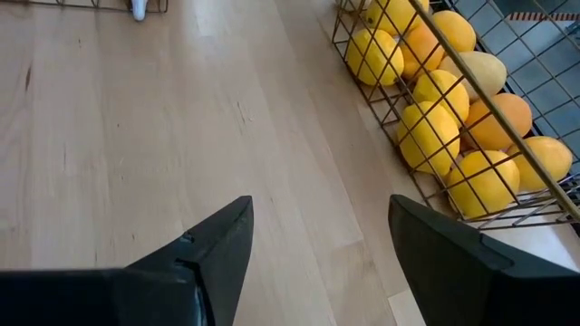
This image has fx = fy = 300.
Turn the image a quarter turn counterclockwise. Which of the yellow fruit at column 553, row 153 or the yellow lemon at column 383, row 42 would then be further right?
the yellow fruit
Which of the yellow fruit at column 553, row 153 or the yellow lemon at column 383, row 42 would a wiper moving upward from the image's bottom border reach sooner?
the yellow fruit
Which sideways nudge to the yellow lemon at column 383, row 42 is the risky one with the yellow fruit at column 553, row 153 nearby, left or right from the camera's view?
right
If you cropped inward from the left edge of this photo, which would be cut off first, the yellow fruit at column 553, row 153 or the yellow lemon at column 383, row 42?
the yellow lemon
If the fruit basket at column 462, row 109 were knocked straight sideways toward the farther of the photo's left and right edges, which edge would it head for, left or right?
left
